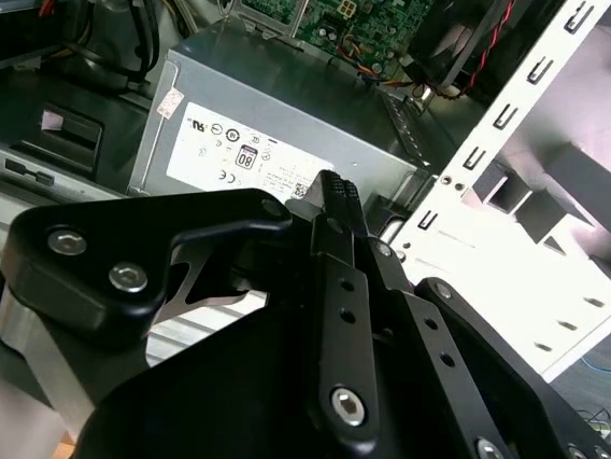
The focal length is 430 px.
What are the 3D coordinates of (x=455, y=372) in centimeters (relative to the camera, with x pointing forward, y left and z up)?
(8.1, -2.8, -2.7)

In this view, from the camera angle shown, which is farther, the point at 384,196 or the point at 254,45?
the point at 254,45

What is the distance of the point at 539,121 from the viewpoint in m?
0.356

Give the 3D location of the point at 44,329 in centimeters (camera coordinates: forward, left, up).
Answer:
(7.2, 4.4, -1.7)

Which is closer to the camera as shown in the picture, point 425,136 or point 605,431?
point 425,136

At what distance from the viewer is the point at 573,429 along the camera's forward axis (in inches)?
3.31

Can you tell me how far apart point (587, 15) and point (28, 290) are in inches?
8.10

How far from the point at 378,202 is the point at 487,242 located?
0.827 feet

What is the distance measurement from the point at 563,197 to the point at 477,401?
381 millimetres

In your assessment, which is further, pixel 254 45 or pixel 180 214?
pixel 254 45

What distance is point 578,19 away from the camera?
0.543 feet

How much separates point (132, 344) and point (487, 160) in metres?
0.176

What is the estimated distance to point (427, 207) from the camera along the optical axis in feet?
0.696

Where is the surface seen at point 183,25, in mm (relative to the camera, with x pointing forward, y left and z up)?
(301, 88, 146)

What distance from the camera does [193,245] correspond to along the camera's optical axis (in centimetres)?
9.3

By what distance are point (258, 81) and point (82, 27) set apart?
19.3cm

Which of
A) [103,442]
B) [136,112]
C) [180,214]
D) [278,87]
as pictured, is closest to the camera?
[103,442]

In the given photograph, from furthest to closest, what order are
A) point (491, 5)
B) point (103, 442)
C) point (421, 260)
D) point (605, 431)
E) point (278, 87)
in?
1. point (605, 431)
2. point (421, 260)
3. point (278, 87)
4. point (491, 5)
5. point (103, 442)

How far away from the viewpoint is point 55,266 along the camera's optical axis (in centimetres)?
6.9

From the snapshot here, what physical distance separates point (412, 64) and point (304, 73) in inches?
2.72

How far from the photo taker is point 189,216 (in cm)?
9.7

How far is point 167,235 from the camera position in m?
0.088

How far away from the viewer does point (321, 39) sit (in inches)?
12.47
